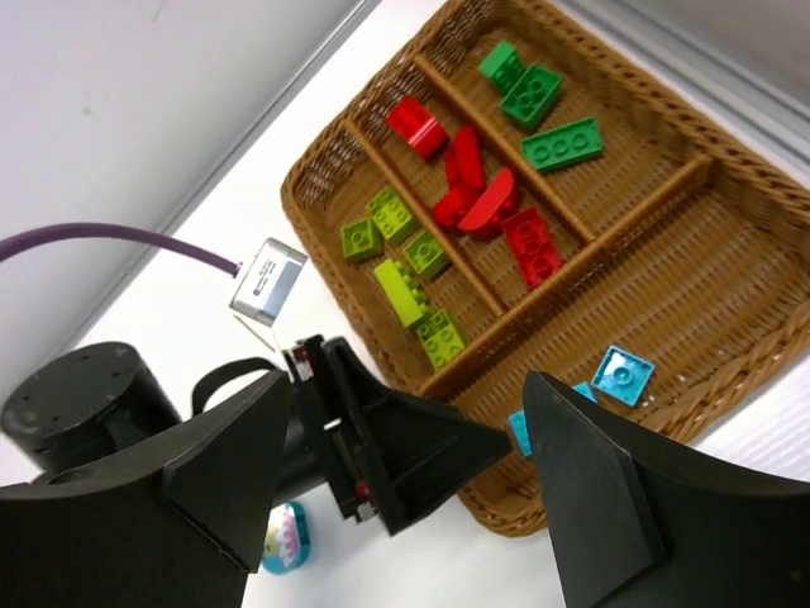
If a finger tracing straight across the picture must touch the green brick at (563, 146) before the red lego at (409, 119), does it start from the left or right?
Right

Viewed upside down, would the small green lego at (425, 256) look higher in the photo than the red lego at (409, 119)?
Yes

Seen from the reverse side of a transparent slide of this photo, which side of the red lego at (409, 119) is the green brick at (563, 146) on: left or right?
Left

